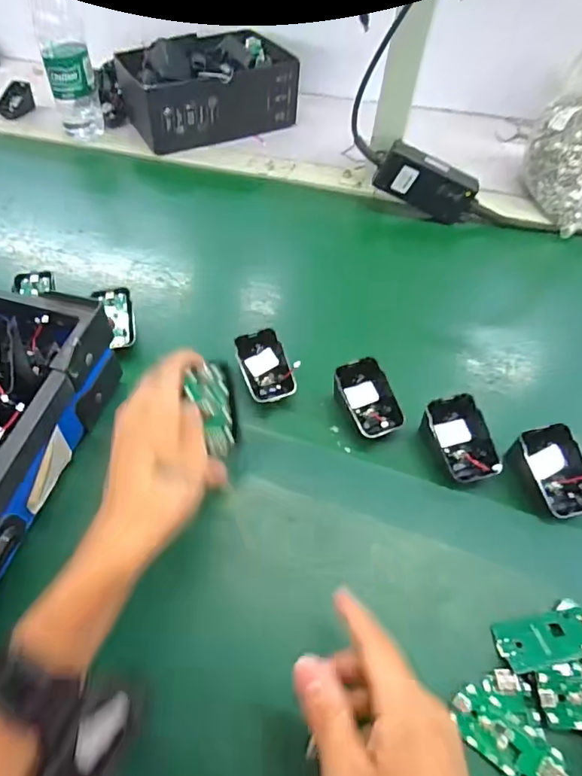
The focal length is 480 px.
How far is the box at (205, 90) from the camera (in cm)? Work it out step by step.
Endpoints: (123, 104), (299, 68)
Real size ≈ 27.9 cm
Apparent size = √((299 - 123)² + (104 - 68)²) = 180 px
Distance from the camera = focal length × real size / apparent size = 480 × 27.9 / 180 = 74.4 cm
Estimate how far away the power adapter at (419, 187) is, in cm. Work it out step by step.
Endpoints: (382, 160), (470, 208)
Real size ≈ 12.0 cm
Apparent size = √((470 - 382)² + (208 - 160)²) = 100 px
Distance from the camera = focal length × real size / apparent size = 480 × 12.0 / 100 = 57.6 cm
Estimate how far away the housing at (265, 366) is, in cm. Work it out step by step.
Endpoints: (252, 332), (280, 401)
Real size ≈ 6.9 cm
Apparent size = √((280 - 252)² + (401 - 332)²) = 74 px
Distance from the camera = focal length × real size / apparent size = 480 × 6.9 / 74 = 44.8 cm
